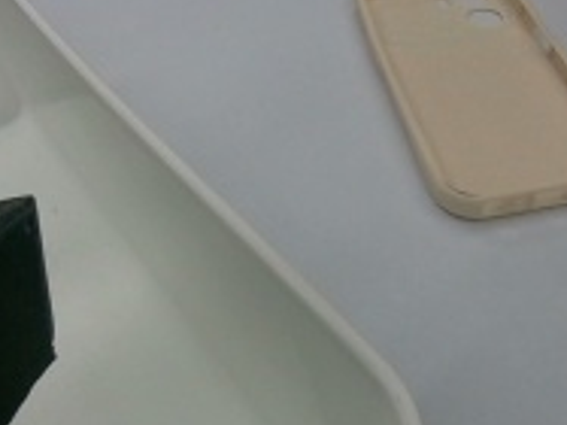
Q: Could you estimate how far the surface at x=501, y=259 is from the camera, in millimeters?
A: The estimated depth of the surface at x=501, y=259 from the camera is 228 mm.
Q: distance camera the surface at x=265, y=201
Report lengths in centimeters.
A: From where the picture was taken, the surface at x=265, y=201 is about 25.7 cm away.
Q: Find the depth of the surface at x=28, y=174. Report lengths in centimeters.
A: The z-distance from the camera to the surface at x=28, y=174 is 27.7 cm.
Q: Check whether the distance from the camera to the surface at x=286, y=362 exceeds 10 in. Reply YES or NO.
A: NO
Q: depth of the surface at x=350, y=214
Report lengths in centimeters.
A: The surface at x=350, y=214 appears at a camera distance of 24.9 cm.
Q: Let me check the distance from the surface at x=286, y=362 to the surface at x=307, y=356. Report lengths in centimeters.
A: distance from the surface at x=286, y=362 to the surface at x=307, y=356 is roughly 1.8 cm
